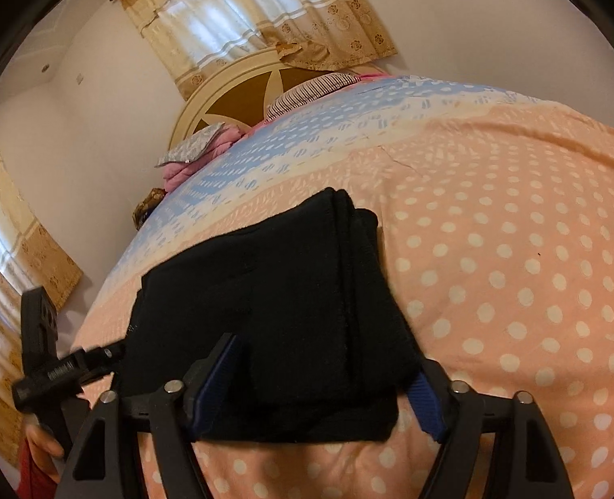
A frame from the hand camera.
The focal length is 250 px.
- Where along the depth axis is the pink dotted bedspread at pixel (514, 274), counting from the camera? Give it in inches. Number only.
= 4
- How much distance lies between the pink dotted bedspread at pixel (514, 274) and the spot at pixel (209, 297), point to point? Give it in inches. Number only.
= 7
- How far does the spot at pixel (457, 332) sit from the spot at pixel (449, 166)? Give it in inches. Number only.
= 6
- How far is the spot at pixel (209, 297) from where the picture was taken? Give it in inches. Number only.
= 6
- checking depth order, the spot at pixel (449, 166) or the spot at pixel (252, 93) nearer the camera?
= spot at pixel (449, 166)
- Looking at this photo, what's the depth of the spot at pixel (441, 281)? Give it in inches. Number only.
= 4
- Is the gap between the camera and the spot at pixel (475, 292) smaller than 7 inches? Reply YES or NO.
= YES
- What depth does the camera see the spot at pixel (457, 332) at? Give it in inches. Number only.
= 4
